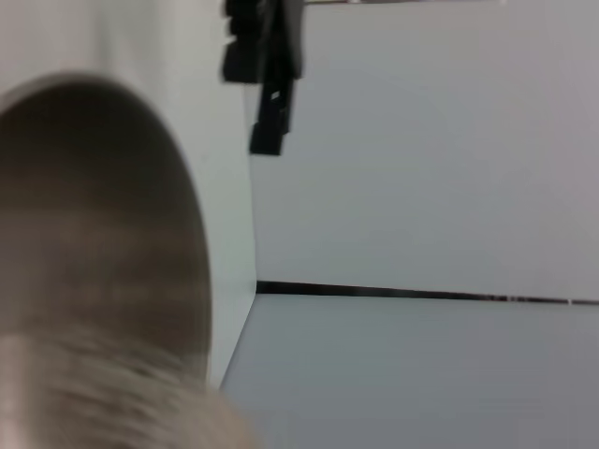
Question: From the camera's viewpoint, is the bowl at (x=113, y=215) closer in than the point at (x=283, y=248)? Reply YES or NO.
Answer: YES

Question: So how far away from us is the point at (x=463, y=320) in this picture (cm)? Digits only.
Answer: 80.7

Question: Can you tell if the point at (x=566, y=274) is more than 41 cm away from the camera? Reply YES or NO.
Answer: YES

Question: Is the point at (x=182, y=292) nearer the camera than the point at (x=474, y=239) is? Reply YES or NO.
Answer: YES

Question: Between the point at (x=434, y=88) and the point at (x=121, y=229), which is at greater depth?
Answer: point at (x=434, y=88)

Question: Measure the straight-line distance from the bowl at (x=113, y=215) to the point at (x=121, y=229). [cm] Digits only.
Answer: 0.8

